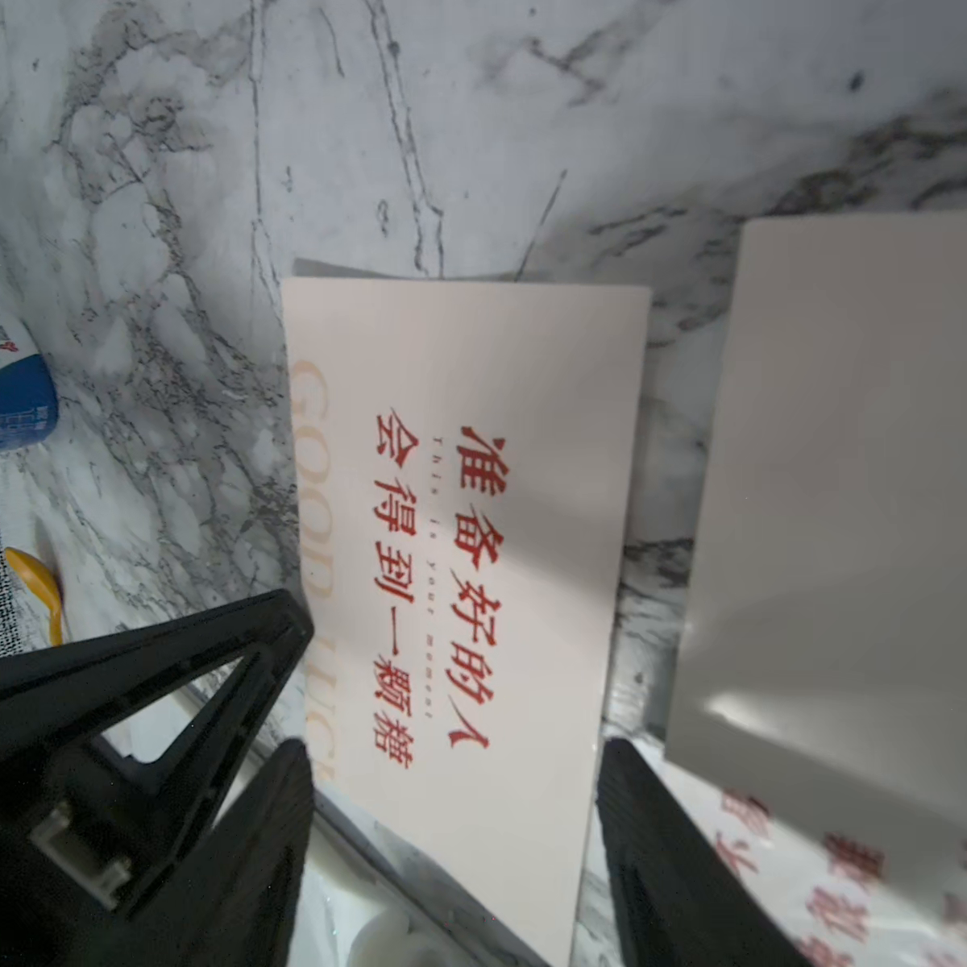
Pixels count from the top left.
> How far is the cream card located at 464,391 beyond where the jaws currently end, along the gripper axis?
1.8in
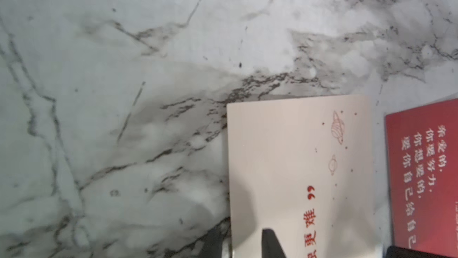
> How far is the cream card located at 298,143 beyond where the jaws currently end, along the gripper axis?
1.0in
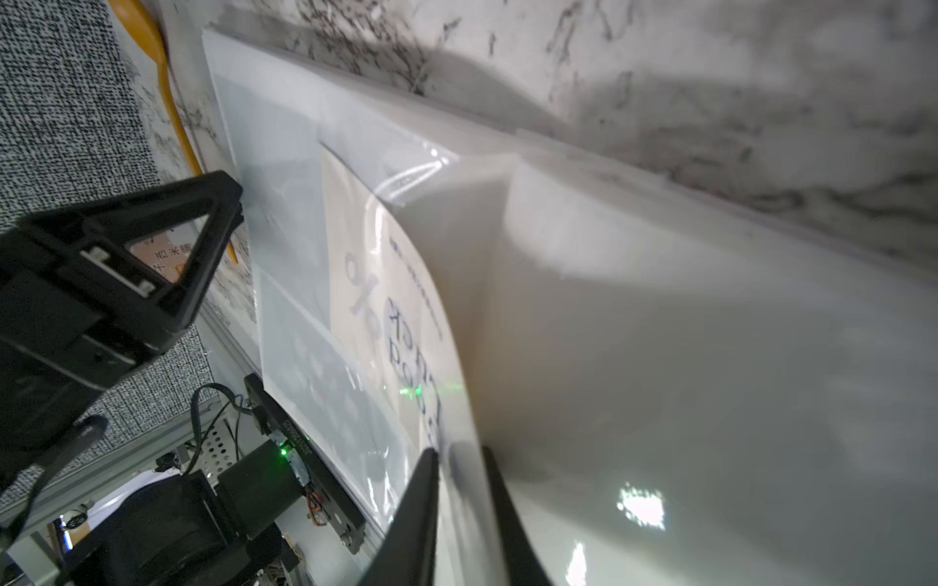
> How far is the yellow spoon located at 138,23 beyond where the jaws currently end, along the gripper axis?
7.4in
